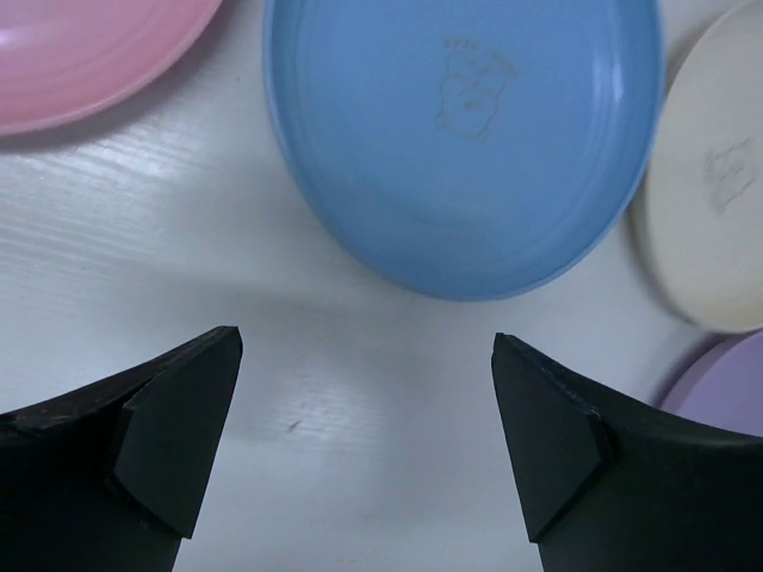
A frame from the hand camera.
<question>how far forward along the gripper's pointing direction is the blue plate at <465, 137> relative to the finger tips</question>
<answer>~12.4 centimeters</answer>
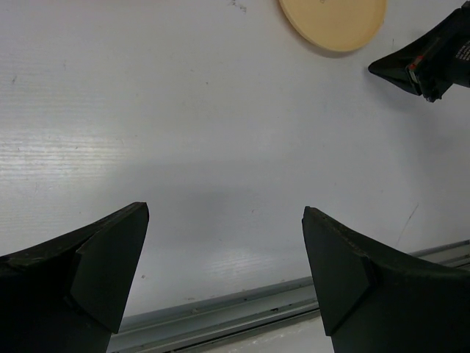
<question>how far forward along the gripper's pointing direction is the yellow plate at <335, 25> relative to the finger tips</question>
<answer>~37.6 centimeters</answer>
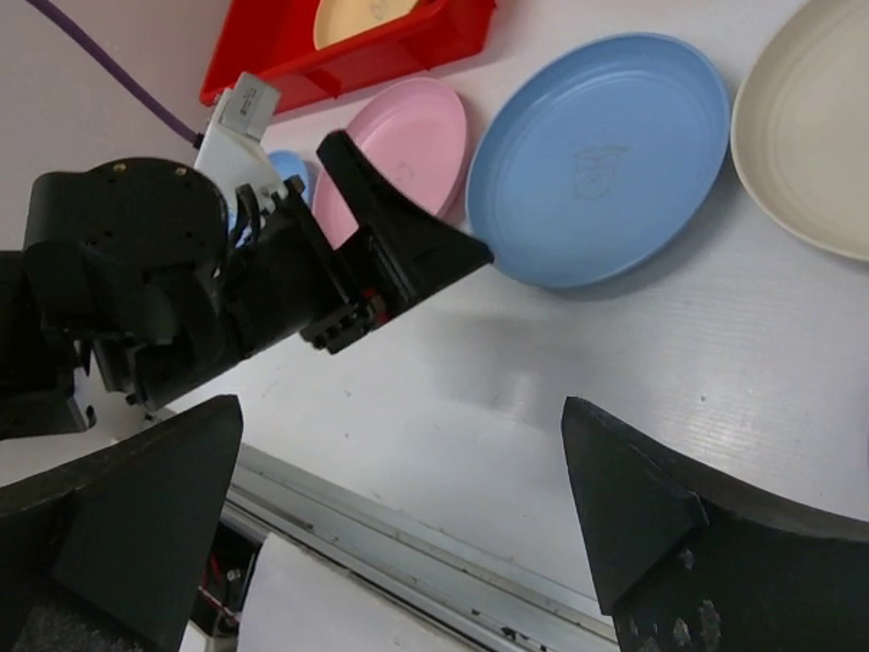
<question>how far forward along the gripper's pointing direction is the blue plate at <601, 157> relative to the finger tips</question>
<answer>~29.5 centimeters</answer>
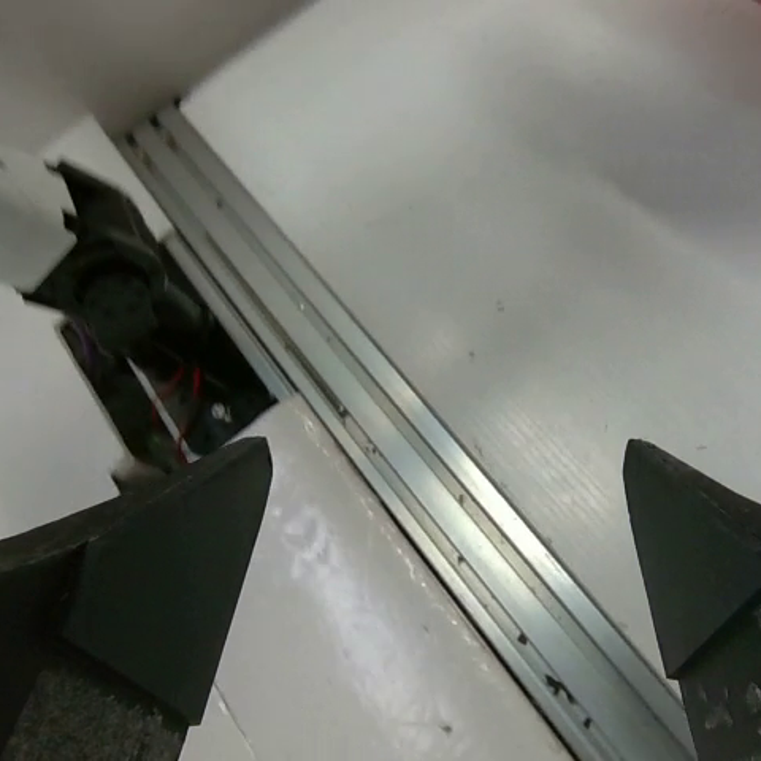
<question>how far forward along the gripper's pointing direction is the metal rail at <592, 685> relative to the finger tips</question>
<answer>~1.0 centimeters</answer>
